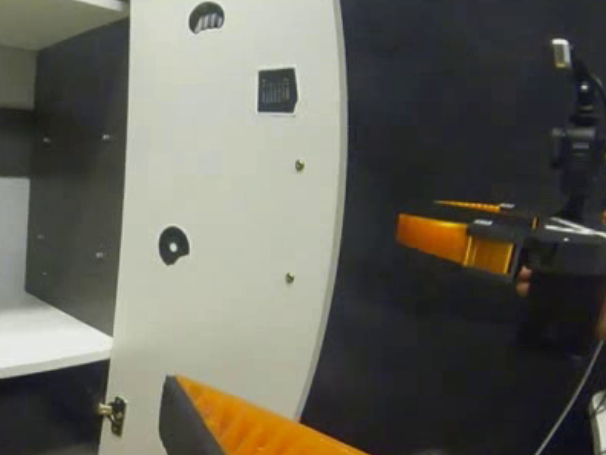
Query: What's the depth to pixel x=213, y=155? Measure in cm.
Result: 41.5 cm
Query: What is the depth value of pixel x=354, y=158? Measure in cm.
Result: 104.4 cm
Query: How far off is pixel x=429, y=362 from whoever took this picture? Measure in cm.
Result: 123.9 cm
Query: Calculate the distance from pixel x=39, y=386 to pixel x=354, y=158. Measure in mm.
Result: 774 mm
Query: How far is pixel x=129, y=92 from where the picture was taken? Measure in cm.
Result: 48.7 cm
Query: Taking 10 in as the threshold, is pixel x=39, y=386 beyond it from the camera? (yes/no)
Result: Yes
